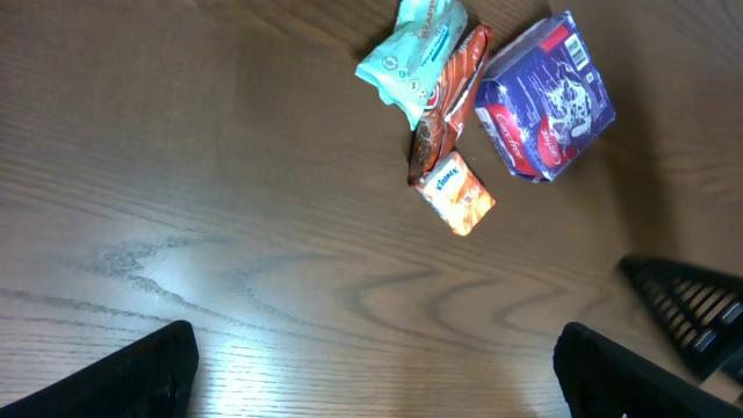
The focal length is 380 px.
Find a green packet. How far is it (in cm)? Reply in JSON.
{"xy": [403, 64], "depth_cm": 33.2}
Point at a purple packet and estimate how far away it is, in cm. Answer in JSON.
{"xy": [542, 105], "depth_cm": 36.4}
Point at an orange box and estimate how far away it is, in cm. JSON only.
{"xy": [449, 187], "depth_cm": 37.1}
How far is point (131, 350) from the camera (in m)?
0.075
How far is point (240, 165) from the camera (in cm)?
32.9
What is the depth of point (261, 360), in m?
0.359
